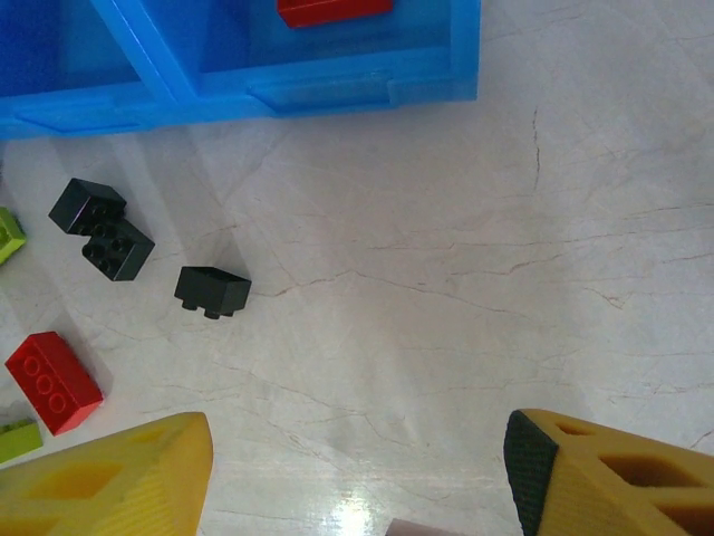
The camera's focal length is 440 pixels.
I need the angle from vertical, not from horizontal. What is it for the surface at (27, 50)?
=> 26 deg
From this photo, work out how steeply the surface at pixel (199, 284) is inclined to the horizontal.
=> 2 deg
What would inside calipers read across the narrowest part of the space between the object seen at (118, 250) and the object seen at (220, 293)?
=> 2 in
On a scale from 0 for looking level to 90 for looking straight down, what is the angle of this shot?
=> 76 deg
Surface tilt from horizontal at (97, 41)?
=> 1 deg
